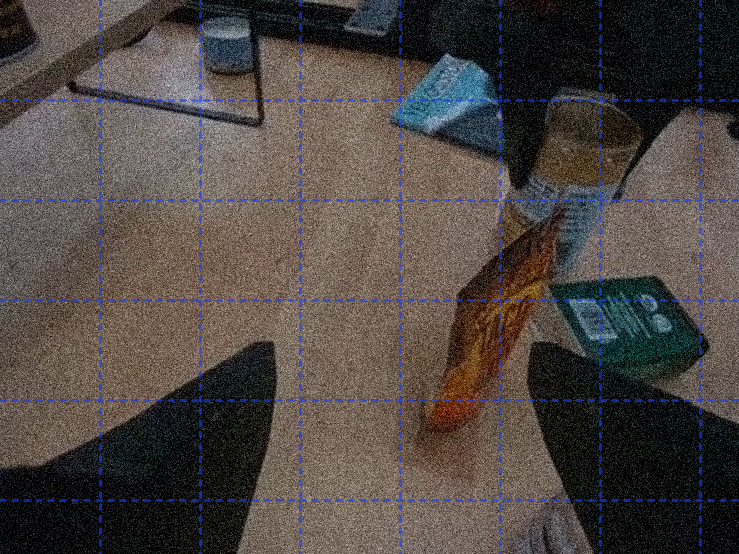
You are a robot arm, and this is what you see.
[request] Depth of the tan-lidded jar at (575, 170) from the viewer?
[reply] approximately 276 mm
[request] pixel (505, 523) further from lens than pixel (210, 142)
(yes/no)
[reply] no
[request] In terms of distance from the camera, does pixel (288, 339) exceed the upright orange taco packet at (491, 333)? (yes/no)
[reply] yes
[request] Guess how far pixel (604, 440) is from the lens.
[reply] approximately 81 mm
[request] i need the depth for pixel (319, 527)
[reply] approximately 230 mm
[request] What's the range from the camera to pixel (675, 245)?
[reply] approximately 386 mm
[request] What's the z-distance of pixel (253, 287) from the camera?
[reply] approximately 326 mm
